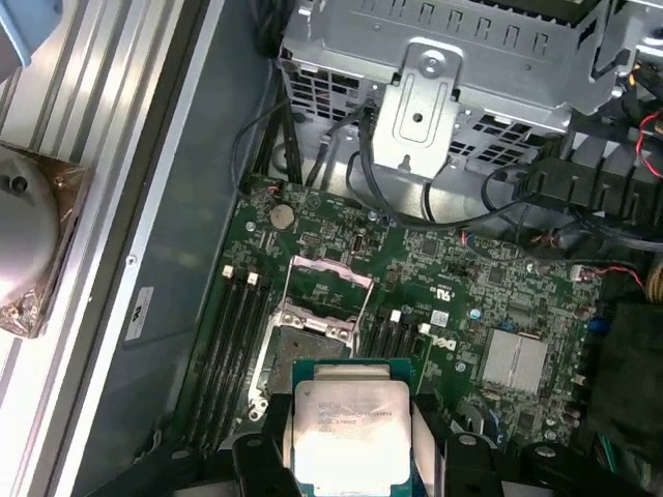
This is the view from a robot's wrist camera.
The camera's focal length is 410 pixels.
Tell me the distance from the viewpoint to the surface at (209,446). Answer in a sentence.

The depth of the surface at (209,446) is 0.324 meters.

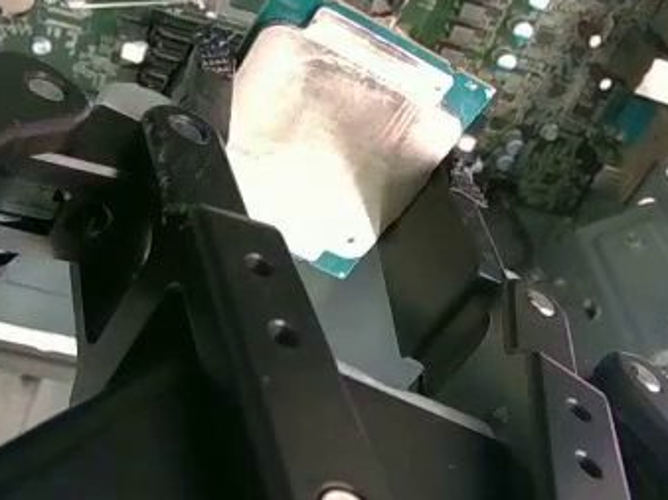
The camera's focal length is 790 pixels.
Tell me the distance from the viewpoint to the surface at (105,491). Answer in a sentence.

The depth of the surface at (105,491) is 0.065 meters.

